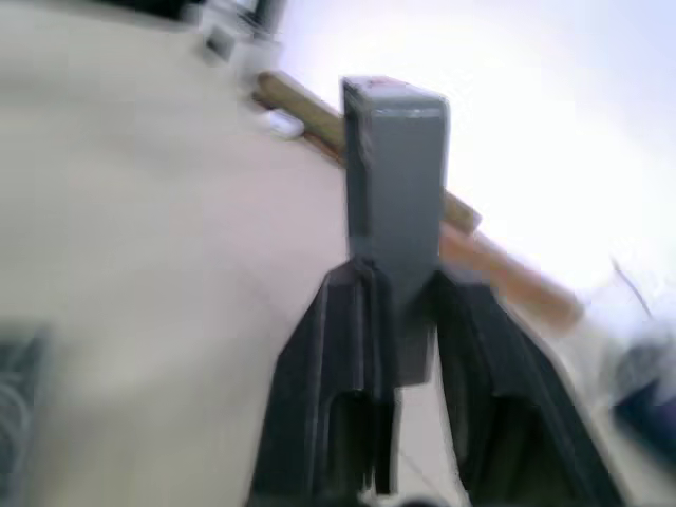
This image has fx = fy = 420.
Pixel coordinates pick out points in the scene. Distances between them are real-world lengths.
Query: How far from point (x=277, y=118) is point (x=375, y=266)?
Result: 0.511 metres
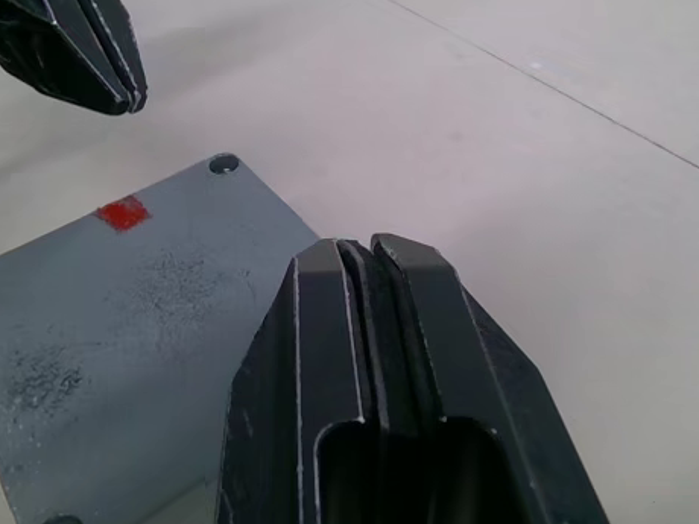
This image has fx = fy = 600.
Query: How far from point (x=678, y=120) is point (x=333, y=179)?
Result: 0.143 metres
